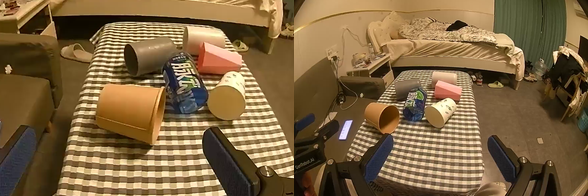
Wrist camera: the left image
The checked table at column 159, row 175 and the whitish cup at column 204, row 38 sit about 334 millimeters from each other.
The distance between the lens and the checked table at column 159, row 175 is 259 millimeters.
To fit around the tan cup at column 131, row 112, the fingers should spread 76 millimeters.
Comparing the grey cup at column 148, row 55 and the blue can at column 184, row 83, the smaller distance from the camera belongs to the blue can.
For the nightstand at column 16, row 15 versus the white patterned cup at column 227, row 95, closer to the camera is the white patterned cup.
The estimated depth of the tan cup at column 131, row 112 from the camera is 273 millimeters.
